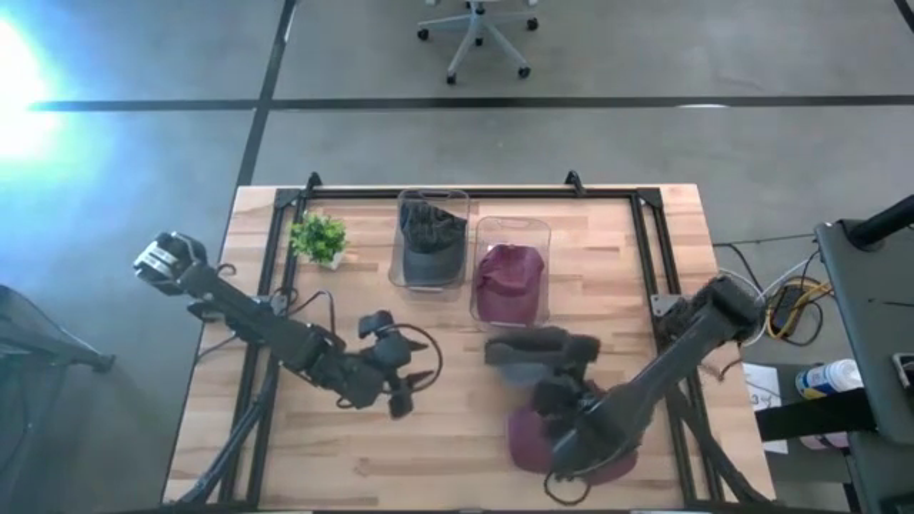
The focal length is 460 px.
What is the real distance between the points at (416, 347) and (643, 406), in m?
0.408
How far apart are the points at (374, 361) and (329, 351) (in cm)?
8.5
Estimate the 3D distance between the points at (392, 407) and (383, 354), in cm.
9.5
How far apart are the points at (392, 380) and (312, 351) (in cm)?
15.3
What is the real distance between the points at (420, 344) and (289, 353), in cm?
24.6
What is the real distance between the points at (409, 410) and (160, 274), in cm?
43.4
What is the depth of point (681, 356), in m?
0.604
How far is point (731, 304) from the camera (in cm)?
65.4
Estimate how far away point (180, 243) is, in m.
0.705
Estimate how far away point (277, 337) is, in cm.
68.6
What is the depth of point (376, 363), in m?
0.750
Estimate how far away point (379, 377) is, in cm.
76.4
